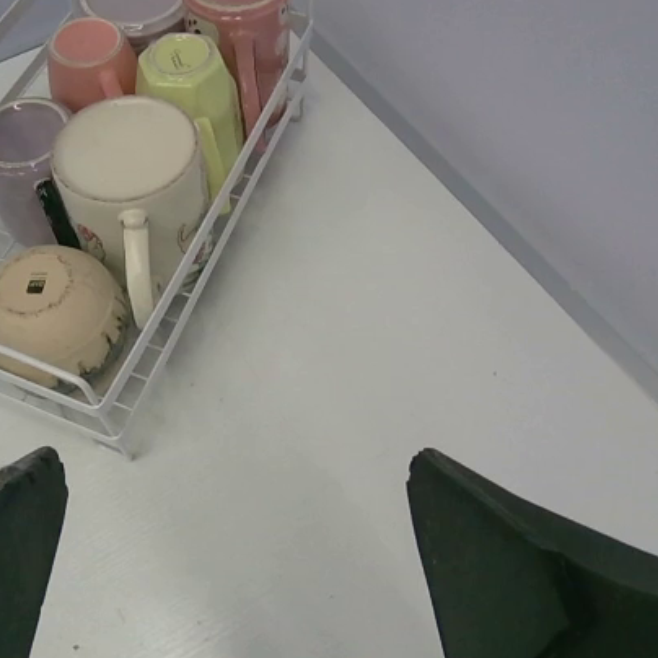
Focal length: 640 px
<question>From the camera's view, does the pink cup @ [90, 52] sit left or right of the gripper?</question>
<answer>left</answer>
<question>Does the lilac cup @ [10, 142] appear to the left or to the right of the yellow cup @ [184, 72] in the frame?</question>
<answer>left</answer>
